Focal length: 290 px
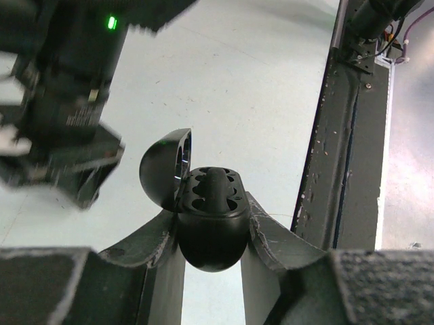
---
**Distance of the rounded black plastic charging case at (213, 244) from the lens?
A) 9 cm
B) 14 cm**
A

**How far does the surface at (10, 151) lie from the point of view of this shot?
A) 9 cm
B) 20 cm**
B

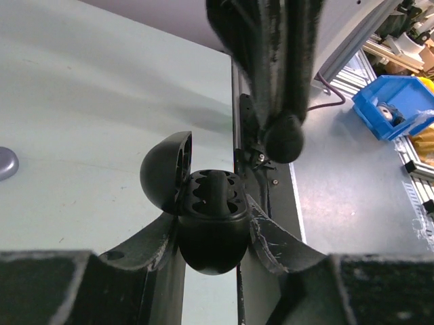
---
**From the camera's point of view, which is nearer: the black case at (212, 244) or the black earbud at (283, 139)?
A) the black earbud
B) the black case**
B

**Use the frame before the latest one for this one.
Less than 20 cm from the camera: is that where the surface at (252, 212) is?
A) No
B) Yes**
B

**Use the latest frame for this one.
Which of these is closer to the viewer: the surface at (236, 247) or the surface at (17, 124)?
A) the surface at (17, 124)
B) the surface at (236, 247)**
B

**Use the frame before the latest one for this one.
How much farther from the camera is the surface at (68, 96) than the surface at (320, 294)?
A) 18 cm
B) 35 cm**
A

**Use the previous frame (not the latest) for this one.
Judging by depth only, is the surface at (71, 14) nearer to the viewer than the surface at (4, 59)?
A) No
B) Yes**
B

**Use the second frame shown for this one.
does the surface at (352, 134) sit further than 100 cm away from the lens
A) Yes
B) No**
B

